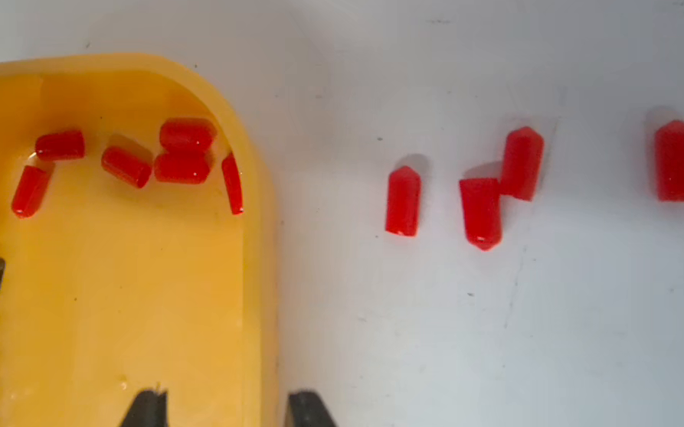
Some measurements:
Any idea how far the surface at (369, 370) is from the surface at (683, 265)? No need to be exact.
108 millimetres.
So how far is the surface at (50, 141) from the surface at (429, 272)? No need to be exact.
177 millimetres.
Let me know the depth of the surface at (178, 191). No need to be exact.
220 millimetres.
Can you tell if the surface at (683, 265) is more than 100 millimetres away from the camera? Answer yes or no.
Yes.
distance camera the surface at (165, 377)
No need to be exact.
222 millimetres.
